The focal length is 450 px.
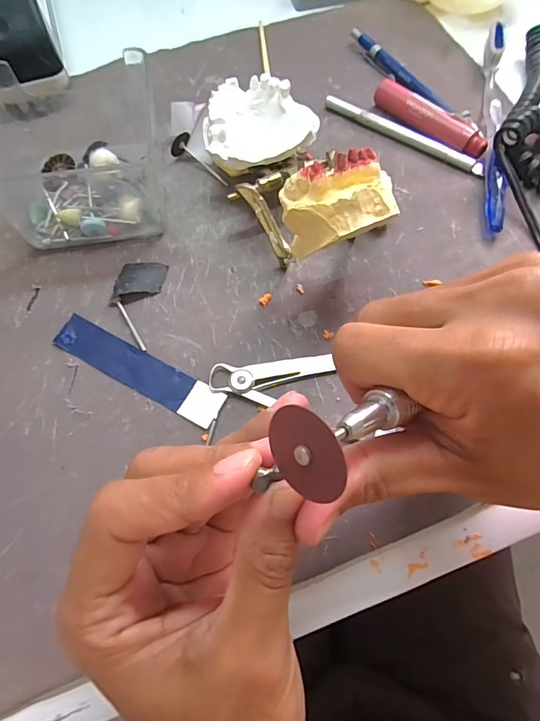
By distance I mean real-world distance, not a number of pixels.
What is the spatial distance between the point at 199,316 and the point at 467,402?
0.170m

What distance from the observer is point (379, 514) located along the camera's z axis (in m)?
0.214

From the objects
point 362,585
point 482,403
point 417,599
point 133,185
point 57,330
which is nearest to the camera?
point 482,403

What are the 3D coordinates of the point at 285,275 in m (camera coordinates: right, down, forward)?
(0.009, -0.051, 0.270)

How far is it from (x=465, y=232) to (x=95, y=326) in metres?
0.232

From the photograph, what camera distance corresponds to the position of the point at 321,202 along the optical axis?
202 mm

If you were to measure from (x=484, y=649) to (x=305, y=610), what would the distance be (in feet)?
1.045

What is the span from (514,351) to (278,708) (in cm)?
12.2

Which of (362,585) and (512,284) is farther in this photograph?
(362,585)

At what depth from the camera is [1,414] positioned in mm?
235

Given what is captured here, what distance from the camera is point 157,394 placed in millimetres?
239

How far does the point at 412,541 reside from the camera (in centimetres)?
21.1

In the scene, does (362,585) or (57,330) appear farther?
(57,330)

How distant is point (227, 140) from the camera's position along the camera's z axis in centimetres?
26.7

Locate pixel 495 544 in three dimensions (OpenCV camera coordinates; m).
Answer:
(0.106, 0.086, 0.209)

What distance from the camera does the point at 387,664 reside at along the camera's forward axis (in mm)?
420

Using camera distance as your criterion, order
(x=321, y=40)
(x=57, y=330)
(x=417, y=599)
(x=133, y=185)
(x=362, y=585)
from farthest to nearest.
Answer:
(x=417, y=599), (x=321, y=40), (x=133, y=185), (x=57, y=330), (x=362, y=585)

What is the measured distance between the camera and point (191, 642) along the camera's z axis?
13.4 cm

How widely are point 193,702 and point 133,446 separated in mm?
123

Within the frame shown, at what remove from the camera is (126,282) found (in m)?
0.260

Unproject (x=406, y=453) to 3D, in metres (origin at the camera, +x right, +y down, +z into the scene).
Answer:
(0.043, 0.029, 0.141)

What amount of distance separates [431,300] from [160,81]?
30.6 centimetres

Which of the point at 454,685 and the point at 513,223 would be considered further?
the point at 454,685
